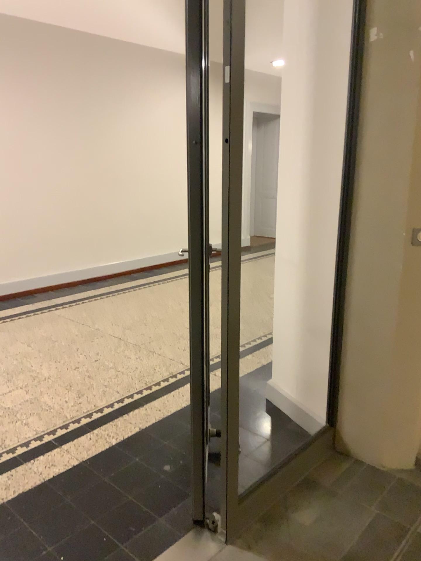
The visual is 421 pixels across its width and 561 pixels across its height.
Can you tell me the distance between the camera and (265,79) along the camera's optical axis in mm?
3787

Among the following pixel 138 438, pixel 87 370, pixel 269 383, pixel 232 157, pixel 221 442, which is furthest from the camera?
pixel 87 370

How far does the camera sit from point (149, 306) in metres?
4.87

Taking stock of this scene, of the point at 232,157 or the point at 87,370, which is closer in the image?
the point at 232,157

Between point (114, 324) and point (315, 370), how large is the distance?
7.72 ft

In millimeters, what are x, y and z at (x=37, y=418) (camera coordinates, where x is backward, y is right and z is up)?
(-2773, -1026, -859)

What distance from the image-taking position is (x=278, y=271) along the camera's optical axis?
107 inches

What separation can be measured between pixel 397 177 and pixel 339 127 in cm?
37

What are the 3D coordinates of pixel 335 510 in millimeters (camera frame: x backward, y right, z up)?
(-2039, 551, -1035)

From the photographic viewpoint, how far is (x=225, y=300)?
1.74m

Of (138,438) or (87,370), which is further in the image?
(87,370)

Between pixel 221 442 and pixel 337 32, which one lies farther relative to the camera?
pixel 337 32

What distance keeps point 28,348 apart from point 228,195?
107 inches

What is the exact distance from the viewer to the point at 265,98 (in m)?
3.83

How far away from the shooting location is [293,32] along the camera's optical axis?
2.46 m

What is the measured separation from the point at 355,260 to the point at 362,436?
3.01 feet

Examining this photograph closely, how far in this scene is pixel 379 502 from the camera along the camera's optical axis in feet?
6.88

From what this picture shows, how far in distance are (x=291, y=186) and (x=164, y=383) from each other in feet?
5.20

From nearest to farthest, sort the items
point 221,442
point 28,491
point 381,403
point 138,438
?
1. point 221,442
2. point 28,491
3. point 381,403
4. point 138,438

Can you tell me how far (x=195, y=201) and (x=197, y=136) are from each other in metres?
0.23

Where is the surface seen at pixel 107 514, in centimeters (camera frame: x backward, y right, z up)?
(-201, -44, -104)

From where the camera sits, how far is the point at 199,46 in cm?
155

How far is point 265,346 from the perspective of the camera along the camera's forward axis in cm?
187
